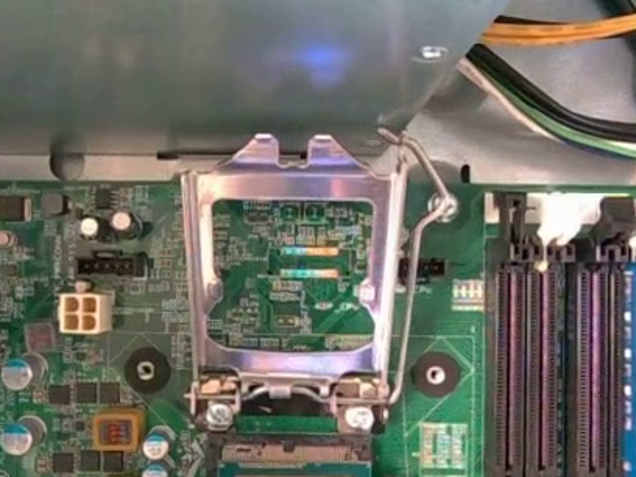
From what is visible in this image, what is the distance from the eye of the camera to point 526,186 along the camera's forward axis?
0.167 meters

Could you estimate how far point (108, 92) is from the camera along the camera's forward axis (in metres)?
0.114

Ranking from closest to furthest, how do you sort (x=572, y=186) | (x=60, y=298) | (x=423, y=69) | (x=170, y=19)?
(x=170, y=19) → (x=423, y=69) → (x=60, y=298) → (x=572, y=186)

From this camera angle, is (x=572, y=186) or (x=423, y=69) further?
(x=572, y=186)

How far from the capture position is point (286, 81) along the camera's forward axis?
0.109 meters

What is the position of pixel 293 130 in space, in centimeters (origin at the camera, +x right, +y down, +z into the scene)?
(-0.6, -2.5, 14.5)

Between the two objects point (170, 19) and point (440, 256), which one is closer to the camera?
point (170, 19)

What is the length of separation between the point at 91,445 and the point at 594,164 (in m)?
0.154

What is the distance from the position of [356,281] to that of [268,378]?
1.33 inches

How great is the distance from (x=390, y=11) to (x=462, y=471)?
12.2cm

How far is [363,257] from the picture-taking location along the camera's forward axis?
16.2cm

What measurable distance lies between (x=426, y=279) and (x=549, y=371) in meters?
0.038

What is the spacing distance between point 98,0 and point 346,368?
0.336 ft

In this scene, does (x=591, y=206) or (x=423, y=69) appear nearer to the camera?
(x=423, y=69)

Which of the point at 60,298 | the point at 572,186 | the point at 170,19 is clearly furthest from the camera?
the point at 572,186

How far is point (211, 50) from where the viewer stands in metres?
0.093

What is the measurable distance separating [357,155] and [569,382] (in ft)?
0.261

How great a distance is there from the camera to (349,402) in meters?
0.154

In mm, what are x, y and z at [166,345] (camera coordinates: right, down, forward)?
(-40, 28, 157)

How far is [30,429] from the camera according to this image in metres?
0.146

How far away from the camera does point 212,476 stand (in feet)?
0.496

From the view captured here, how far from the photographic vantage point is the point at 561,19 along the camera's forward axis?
0.181 metres

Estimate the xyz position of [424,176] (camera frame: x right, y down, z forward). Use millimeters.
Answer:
(28, -16, 171)
